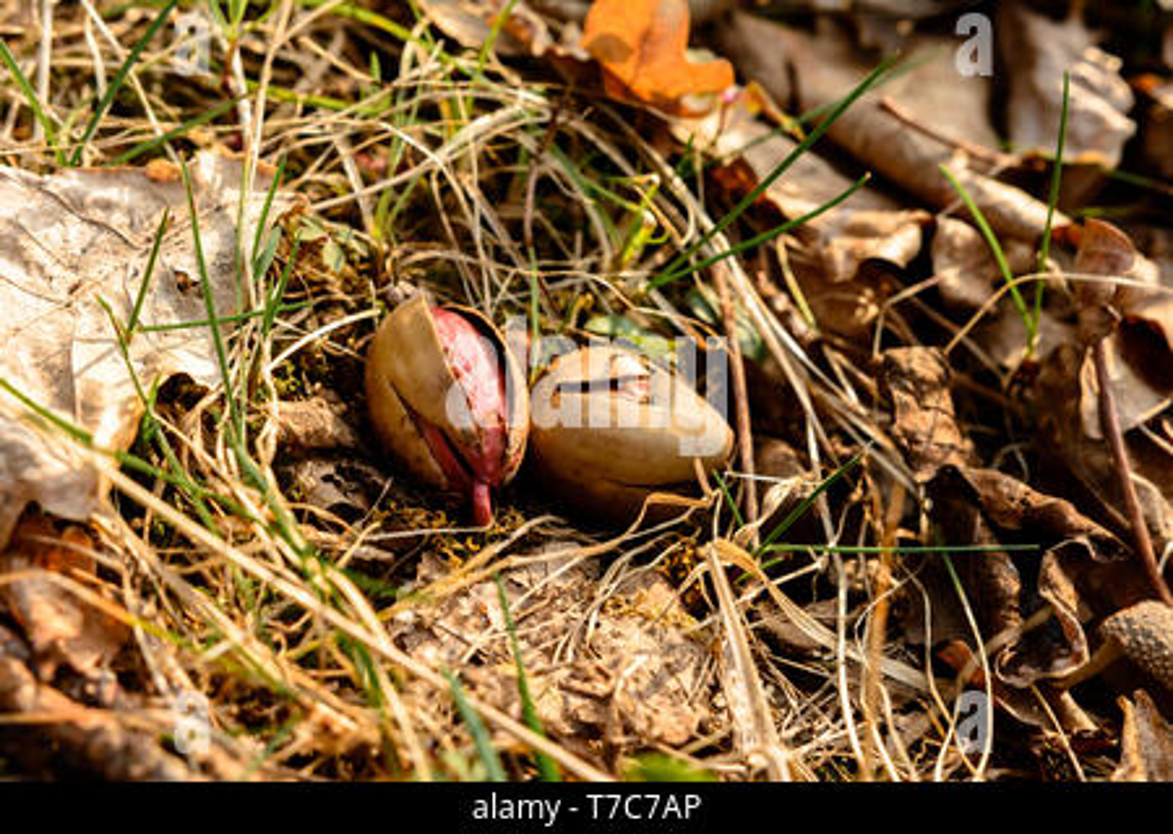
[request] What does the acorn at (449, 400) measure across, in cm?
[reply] The acorn at (449, 400): about 1.7 centimeters.
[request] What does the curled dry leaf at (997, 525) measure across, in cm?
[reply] The curled dry leaf at (997, 525): about 1.7 centimeters.
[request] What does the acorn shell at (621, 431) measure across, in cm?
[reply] The acorn shell at (621, 431): about 1.9 centimeters.
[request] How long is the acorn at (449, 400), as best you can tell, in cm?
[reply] Roughly 2.6 centimeters.
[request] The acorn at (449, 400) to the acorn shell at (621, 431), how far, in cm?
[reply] Close to 1.9 centimeters.
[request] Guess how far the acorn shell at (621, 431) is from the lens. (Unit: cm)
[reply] Around 17.0 centimeters.
